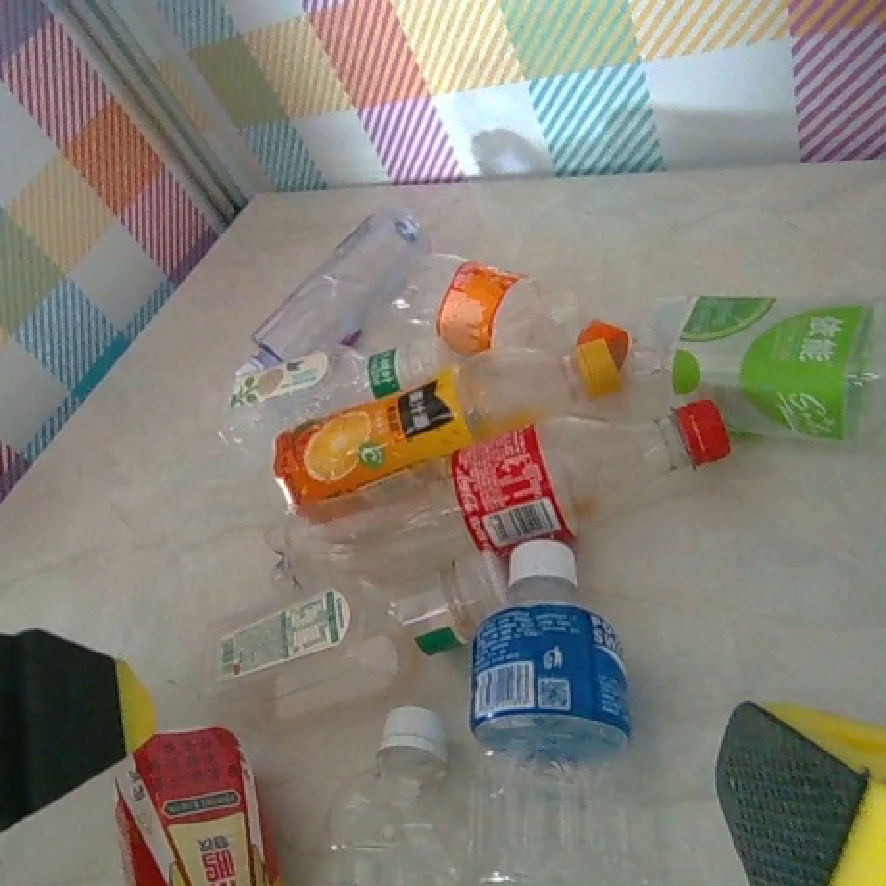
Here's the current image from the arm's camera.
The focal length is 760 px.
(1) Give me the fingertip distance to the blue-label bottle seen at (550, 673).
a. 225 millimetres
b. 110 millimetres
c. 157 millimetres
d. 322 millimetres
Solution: a
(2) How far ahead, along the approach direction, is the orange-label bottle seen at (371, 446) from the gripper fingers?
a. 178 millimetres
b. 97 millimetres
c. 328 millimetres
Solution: c
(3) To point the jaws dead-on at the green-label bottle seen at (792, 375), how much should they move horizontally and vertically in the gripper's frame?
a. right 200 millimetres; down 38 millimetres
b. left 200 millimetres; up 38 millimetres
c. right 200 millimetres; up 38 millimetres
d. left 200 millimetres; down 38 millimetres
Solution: a
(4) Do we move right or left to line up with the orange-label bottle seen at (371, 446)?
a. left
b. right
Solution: b
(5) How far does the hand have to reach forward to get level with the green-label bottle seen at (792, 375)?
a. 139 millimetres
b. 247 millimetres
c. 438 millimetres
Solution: b
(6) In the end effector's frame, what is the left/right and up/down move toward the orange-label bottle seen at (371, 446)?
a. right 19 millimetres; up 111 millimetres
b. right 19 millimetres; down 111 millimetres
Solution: b
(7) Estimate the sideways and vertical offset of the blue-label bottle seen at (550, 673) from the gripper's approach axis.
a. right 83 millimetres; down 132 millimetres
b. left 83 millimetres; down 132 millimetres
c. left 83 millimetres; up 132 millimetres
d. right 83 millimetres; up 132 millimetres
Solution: a
